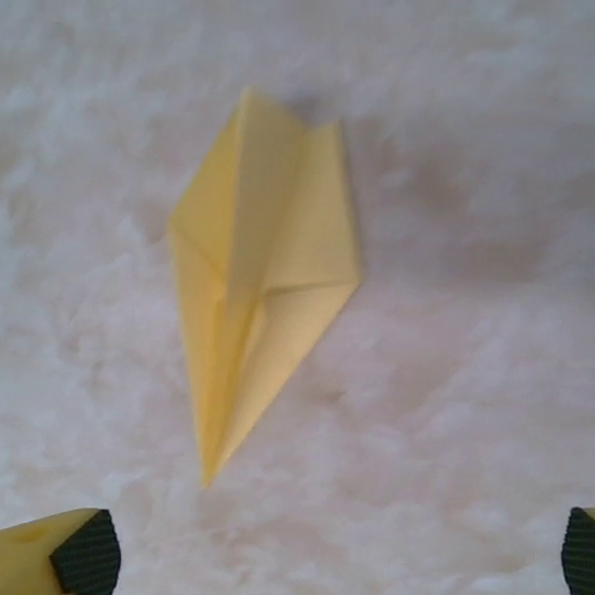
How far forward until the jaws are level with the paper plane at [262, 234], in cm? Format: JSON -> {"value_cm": 21.0}
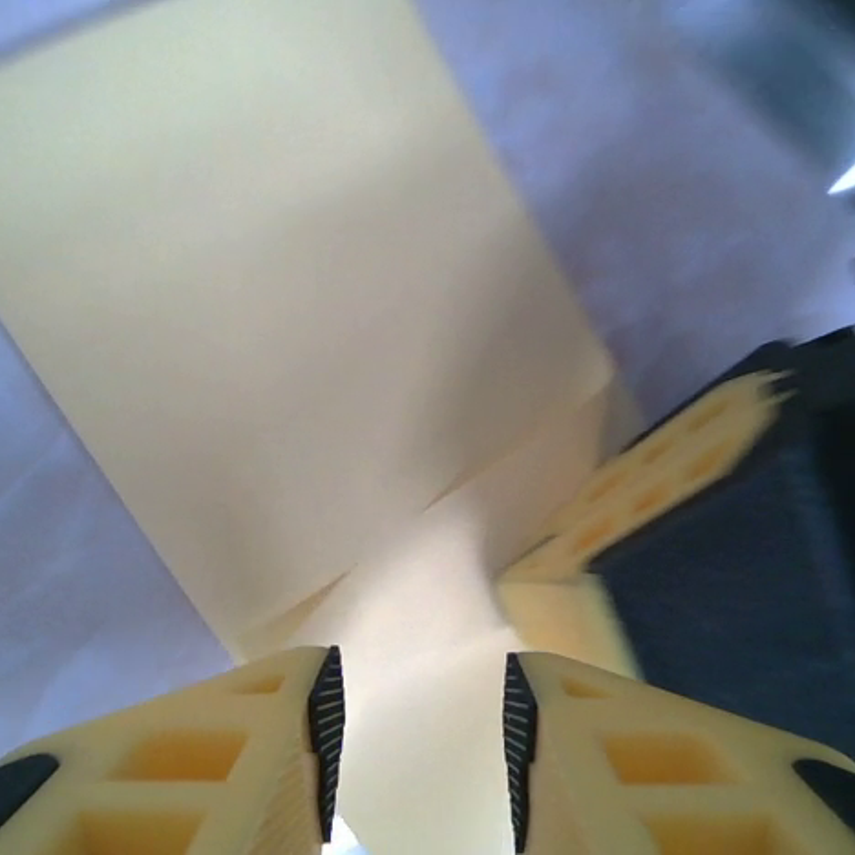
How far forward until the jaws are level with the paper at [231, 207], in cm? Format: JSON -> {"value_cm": 6.8}
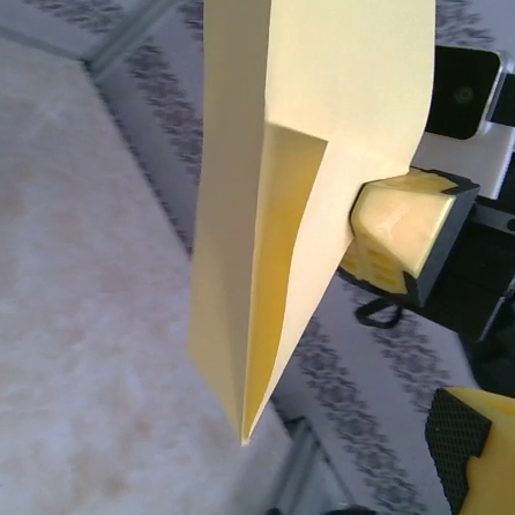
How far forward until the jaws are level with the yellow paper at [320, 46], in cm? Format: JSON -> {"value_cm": 8.4}
